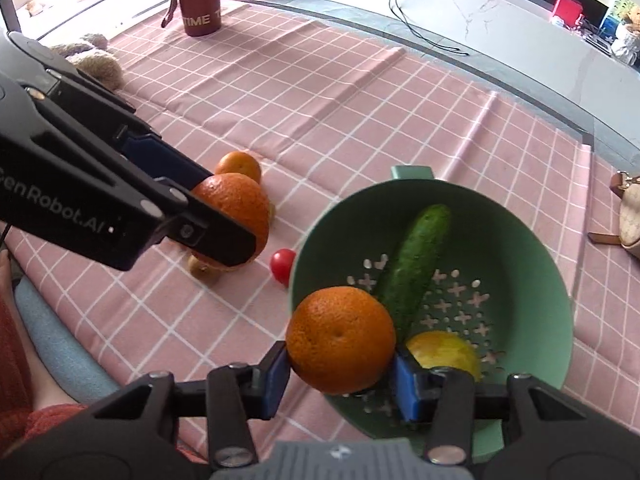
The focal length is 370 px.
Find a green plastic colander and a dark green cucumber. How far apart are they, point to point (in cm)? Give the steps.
Green plastic colander: pixel (531, 249), depth ≈ 24.8 cm
Dark green cucumber: pixel (412, 264), depth ≈ 24.8 cm
Difference across the image ≈ 9.5 cm
Depth difference = 24.8 - 24.8 = 0.0 cm
Total distance = √(difference across the image² + depth difference²) = √(9.5² + 0.0²) = 9.5 cm
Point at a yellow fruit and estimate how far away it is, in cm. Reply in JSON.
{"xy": [444, 354], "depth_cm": 21.7}
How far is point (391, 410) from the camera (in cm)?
23.1
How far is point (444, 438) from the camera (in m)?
0.06
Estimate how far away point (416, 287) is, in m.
0.25
